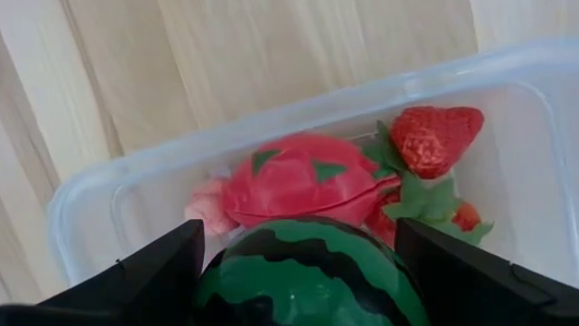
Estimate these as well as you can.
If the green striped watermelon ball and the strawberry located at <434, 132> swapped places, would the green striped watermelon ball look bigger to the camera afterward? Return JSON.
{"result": "no"}
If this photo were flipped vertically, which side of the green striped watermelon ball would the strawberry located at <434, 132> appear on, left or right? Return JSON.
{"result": "right"}
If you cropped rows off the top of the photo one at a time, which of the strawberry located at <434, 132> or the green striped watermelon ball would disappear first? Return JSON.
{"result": "the strawberry"}
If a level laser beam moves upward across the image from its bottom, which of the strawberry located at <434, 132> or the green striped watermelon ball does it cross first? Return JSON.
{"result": "the green striped watermelon ball"}
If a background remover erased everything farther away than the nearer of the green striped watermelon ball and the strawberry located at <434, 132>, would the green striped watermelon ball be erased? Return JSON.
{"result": "no"}
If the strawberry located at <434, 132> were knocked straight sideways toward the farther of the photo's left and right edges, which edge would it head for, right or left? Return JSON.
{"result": "left"}
